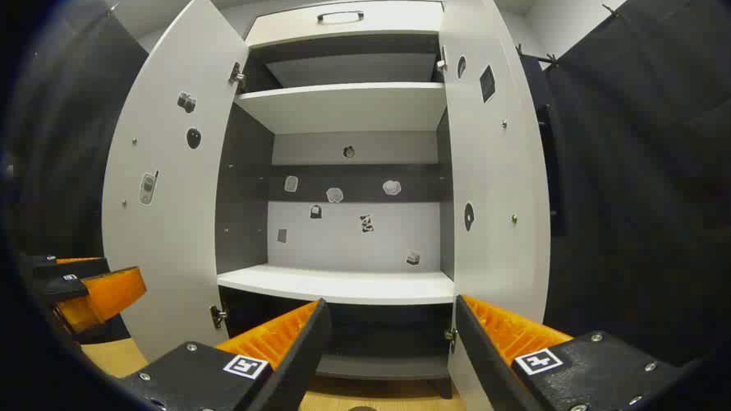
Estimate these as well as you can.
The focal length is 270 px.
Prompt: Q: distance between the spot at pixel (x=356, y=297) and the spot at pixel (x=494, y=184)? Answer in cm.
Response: 31.5

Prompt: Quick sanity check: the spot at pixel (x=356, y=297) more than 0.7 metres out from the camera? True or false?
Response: false

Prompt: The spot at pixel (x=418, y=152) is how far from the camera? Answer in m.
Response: 0.749

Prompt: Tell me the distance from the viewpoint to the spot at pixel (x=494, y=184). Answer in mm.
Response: 258

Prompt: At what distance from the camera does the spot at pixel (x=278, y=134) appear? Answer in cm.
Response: 79.0

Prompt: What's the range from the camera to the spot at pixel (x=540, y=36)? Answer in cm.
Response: 121.5

